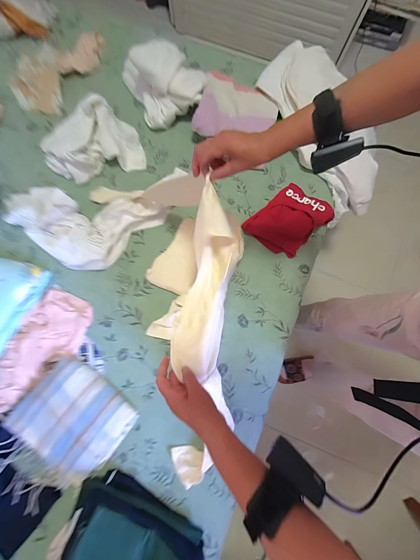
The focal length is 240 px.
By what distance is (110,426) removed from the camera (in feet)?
2.107

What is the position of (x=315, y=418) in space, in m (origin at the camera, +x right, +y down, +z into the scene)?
(0.515, 0.679, 1.167)

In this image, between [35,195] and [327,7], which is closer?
[35,195]

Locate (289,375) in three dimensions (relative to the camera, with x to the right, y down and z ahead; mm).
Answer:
(367, 436, 1092)

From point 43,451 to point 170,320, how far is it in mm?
460

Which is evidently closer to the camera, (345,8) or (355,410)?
(355,410)

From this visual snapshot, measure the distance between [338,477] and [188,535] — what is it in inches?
30.22

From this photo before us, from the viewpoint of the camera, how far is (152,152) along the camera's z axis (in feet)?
2.738

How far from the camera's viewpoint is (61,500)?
630 millimetres

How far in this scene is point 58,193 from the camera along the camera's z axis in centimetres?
75.1

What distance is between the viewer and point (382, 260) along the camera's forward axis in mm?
1187

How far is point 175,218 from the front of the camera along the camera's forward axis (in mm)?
845

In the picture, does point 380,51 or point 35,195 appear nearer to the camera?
point 35,195

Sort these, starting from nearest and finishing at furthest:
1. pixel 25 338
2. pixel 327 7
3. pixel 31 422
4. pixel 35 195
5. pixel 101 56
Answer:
pixel 31 422 < pixel 25 338 < pixel 35 195 < pixel 101 56 < pixel 327 7

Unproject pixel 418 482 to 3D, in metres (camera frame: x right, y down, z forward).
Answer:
(0.910, 0.885, 1.039)

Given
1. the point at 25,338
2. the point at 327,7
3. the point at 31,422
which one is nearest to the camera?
the point at 31,422

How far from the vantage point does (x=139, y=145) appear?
82.7cm

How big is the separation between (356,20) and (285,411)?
213.3cm

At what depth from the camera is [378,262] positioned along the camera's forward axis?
1192 mm

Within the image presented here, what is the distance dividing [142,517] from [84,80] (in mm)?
1383

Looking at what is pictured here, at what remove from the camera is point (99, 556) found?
1.690 ft

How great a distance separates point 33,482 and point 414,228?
67.37 inches

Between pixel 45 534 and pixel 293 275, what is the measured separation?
96.7 cm
